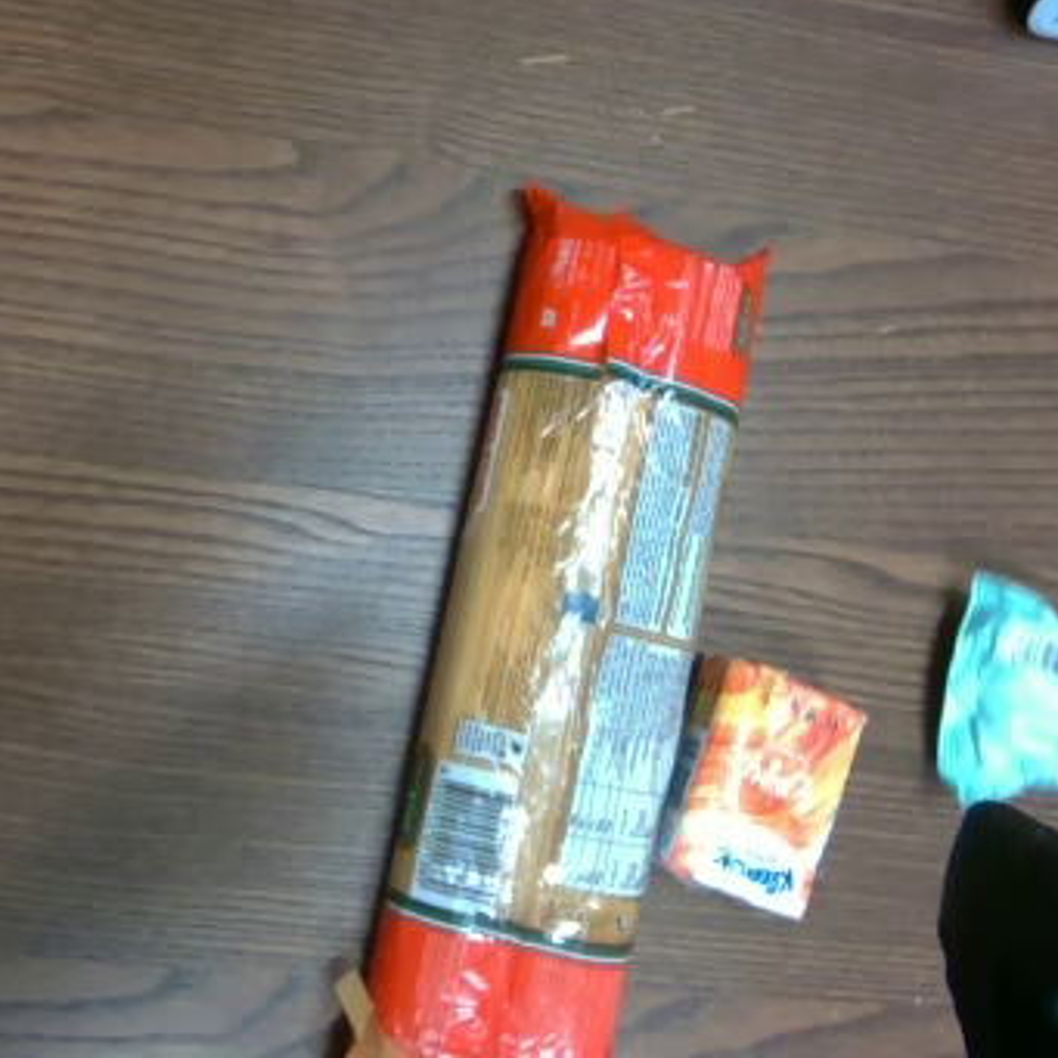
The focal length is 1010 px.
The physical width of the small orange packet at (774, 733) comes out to 6cm.
